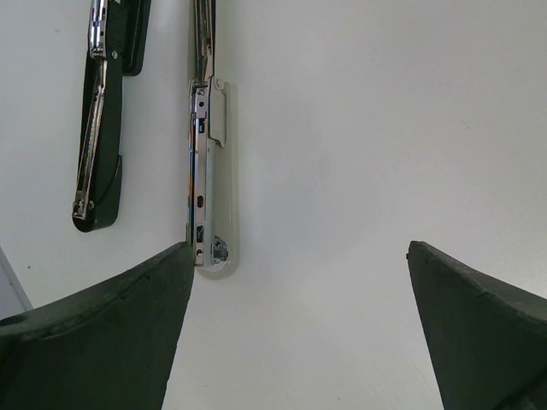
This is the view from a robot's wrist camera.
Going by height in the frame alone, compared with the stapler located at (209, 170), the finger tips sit lower.
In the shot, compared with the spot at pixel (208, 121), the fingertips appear lower.
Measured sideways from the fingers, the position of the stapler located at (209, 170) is 67mm to the left.
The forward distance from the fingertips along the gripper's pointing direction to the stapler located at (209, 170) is 112mm.
